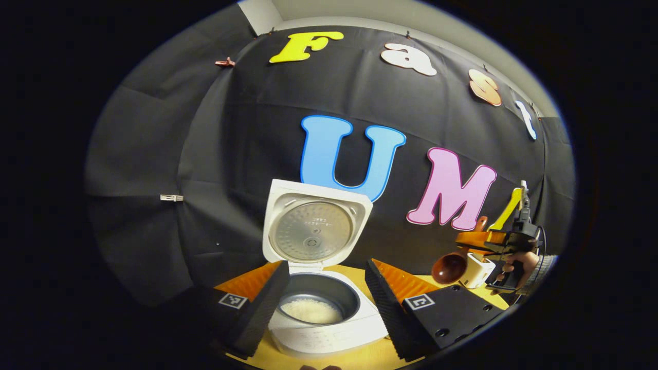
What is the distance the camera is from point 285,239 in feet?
1.138

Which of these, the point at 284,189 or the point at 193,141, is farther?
the point at 193,141

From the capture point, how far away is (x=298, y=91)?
1.568 ft

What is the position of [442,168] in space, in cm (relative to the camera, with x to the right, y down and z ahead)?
(37.5, -7.3, 44.5)

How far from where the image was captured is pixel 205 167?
516mm

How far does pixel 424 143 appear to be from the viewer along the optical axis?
448mm

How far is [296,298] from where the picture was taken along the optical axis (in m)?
0.365

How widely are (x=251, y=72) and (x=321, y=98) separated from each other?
0.376 meters

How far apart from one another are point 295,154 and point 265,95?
29.9 cm

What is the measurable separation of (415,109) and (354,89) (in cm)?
21.6

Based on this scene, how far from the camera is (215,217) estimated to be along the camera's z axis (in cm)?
56.7

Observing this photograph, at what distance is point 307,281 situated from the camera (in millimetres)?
382

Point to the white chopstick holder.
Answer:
(476, 271)

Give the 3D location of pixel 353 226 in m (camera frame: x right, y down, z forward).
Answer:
(0.061, 0.104, 0.386)

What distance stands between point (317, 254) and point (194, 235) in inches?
21.75

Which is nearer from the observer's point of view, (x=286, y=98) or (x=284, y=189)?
(x=284, y=189)

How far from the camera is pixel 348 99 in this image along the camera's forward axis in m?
0.465

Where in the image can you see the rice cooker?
(321, 314)
